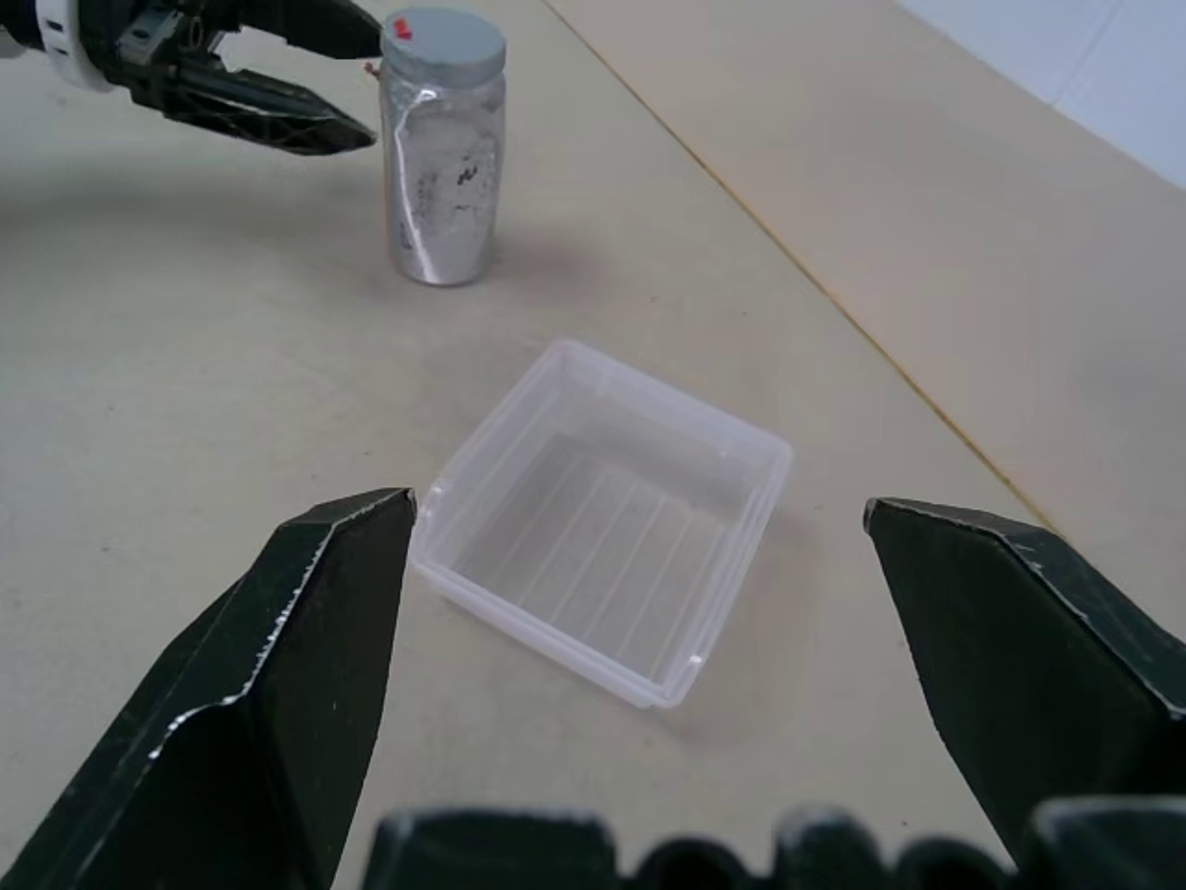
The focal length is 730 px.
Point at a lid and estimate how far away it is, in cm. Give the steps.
Position in the image: (447, 47)
Endpoints: (384, 47), (504, 47)
Apparent size = 504 - 384 = 120 px
Real size ≈ 4.8 cm
Depth = focal length × real size / apparent size = 730 × 4.8 / 120 = 29.2 cm
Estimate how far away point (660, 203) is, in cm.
44.1
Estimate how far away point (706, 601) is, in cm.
26.3
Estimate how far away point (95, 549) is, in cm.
24.9
